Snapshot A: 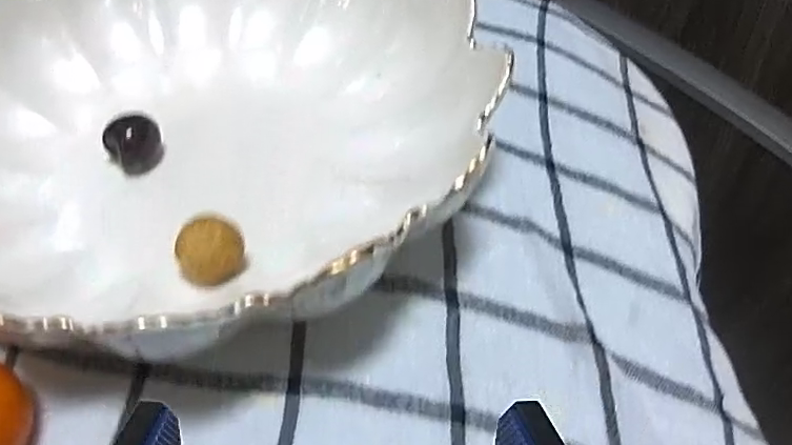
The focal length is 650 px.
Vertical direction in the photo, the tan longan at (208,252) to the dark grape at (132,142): up.
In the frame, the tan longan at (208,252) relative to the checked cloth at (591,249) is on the left.
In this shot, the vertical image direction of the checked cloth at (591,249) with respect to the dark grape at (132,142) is down.
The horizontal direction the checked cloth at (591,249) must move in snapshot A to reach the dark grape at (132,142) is left.
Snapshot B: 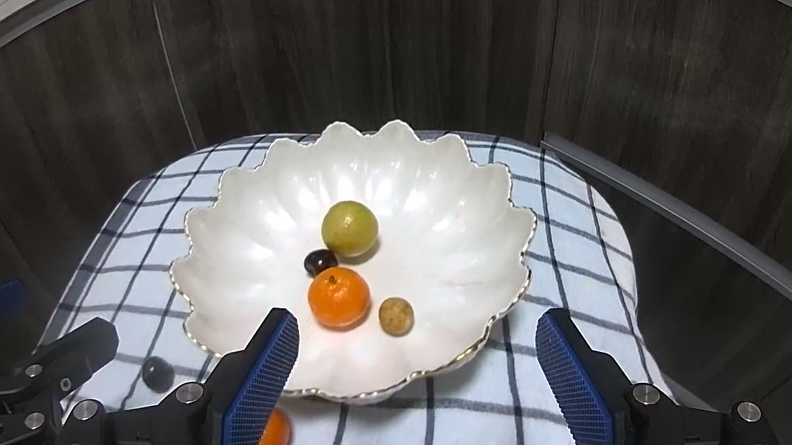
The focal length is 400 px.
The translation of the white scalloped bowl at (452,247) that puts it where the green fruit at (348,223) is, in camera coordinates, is 8.6 cm left, 2.2 cm up and 2.8 cm back.
